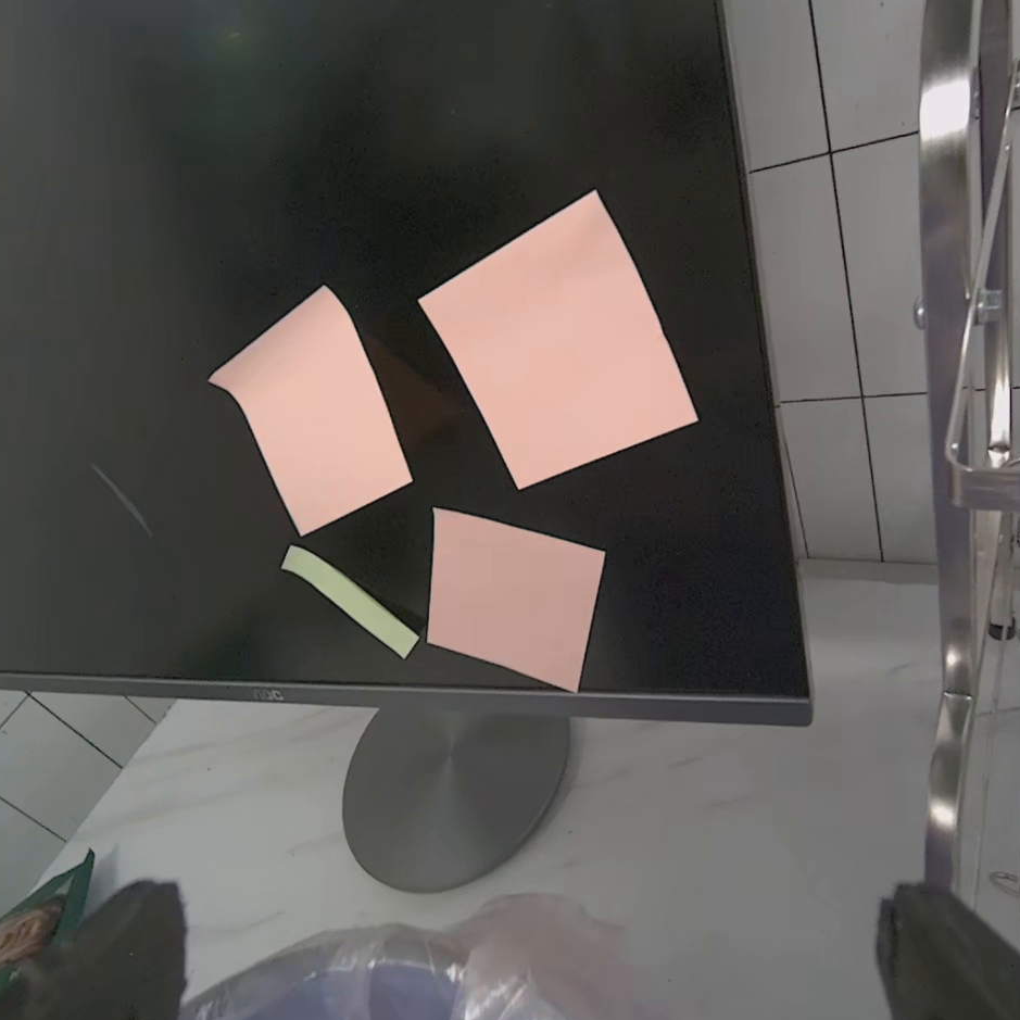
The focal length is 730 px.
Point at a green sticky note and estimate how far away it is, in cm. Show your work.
Position in the image: (299, 561)
Endpoints: (287, 552), (414, 646)
Span in the image = sqrt((414 - 287)^2 + (646 - 552)^2) = 158 px
Actual span ≈ 7.8 cm
Distance from the camera = focal length * actual span / span in the image = 730 * 7.8 / 158 = 36.0 cm
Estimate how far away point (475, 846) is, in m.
0.524
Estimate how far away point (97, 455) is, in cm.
36.7
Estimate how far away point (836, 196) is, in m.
0.429
